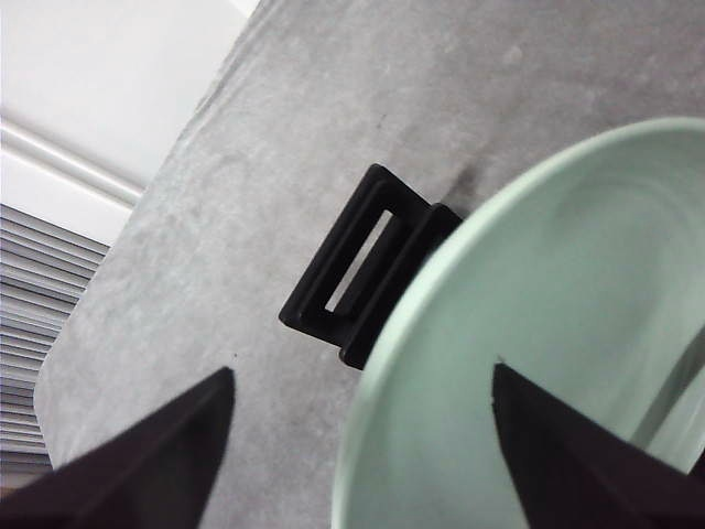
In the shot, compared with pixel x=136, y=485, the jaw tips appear higher.
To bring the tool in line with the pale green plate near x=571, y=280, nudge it right.
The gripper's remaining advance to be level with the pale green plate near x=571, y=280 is 42 millimeters.
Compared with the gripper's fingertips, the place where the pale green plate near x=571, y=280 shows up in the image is higher.
